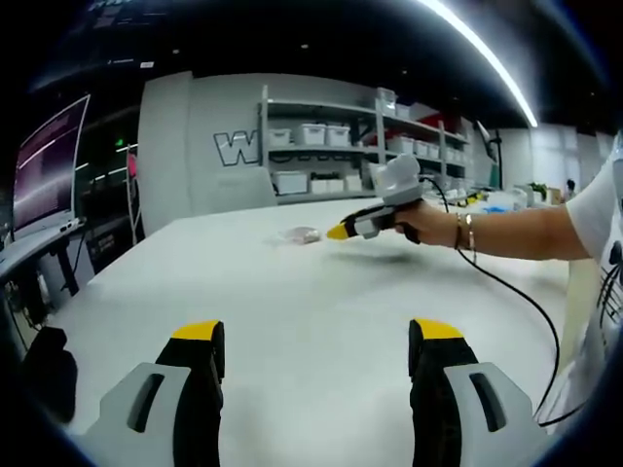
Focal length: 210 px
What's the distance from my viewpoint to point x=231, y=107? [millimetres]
That's 2298 millimetres.
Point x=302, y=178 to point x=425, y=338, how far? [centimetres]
It's about 247.7 centimetres.
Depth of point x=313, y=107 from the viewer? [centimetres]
218.7 centimetres, roughly.
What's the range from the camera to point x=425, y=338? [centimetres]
Around 8.0 centimetres.
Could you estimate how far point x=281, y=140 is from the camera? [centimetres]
Around 222.5 centimetres.
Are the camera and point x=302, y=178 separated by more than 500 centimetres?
no
